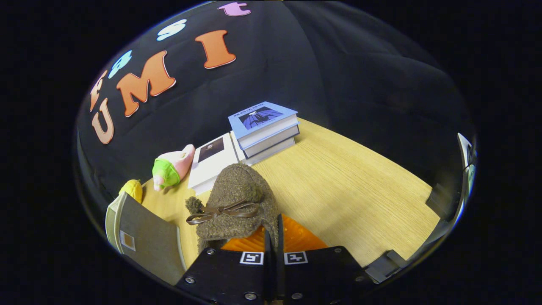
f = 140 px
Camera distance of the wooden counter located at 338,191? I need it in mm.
231 mm.
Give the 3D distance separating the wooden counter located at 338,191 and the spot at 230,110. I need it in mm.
640 mm.
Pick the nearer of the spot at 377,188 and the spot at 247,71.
The spot at 377,188.
